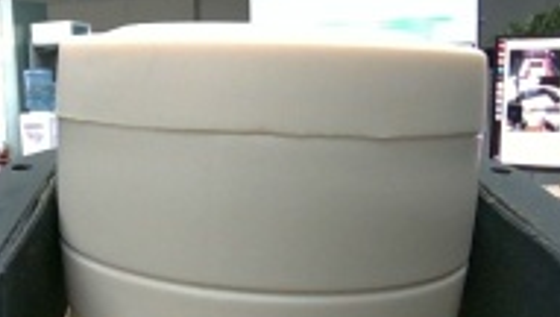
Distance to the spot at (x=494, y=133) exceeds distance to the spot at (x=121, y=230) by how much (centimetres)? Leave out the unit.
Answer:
164.2
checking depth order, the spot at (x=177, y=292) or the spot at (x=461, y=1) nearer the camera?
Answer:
spot at (x=177, y=292)
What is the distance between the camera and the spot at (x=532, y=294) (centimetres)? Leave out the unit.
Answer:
8.1
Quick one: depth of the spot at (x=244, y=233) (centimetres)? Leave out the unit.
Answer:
6.8
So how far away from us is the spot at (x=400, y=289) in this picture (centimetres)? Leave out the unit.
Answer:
7.6
